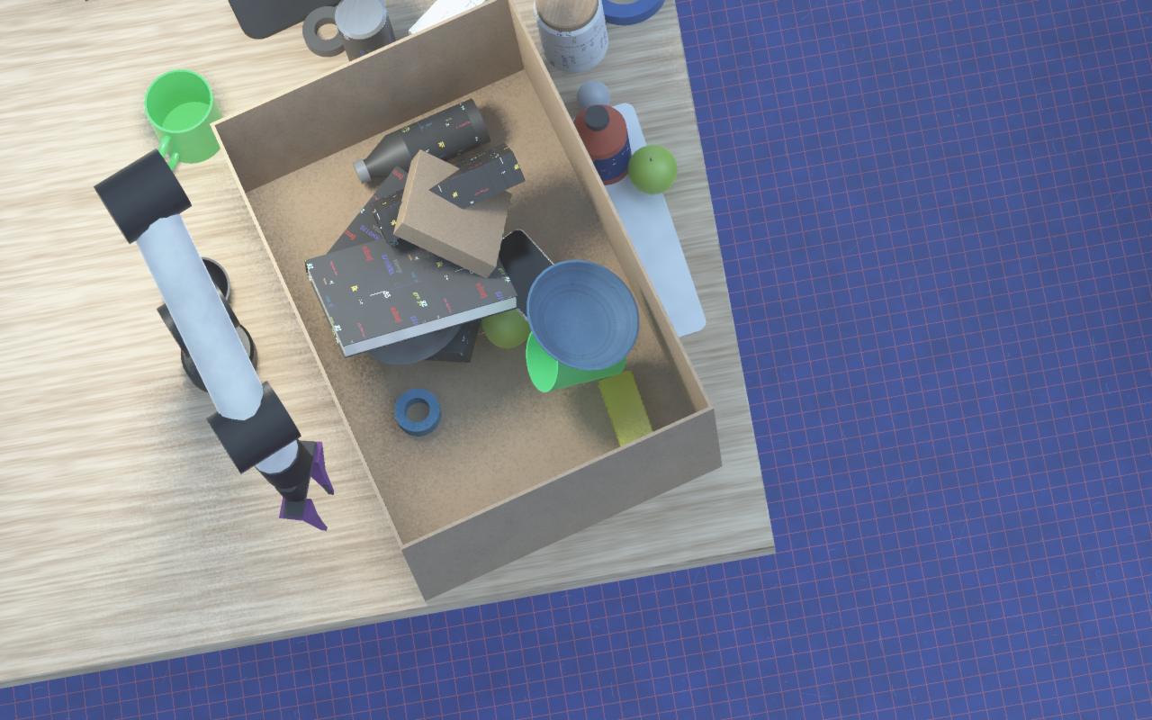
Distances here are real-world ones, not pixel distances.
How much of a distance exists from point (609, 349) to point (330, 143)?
0.492m

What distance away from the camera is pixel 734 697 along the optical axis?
503.4cm

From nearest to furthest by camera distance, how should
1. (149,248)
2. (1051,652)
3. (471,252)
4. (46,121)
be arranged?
(149,248), (471,252), (46,121), (1051,652)

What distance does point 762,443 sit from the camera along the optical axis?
5.160m

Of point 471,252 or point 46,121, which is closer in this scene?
point 471,252

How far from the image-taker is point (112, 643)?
14.031ft

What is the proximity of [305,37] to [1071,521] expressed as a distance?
4.514 ft

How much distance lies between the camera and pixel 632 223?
440.5 centimetres

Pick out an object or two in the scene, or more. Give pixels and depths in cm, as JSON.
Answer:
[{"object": "box", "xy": [449, 222], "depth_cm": 423.5}, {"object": "bowl", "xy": [582, 315], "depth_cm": 423.2}]

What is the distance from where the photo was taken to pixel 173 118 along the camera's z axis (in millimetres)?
4504

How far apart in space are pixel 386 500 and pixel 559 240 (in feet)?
1.311

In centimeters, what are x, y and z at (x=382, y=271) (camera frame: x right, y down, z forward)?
(-23.6, -10.8, 426.2)

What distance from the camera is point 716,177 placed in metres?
5.310

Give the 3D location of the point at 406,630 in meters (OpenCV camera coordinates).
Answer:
(-0.248, 0.396, 5.110)

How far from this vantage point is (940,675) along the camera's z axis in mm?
5019

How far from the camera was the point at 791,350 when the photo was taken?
17.079 feet

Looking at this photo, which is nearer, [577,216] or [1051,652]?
[577,216]

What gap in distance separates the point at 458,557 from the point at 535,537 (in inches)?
4.28
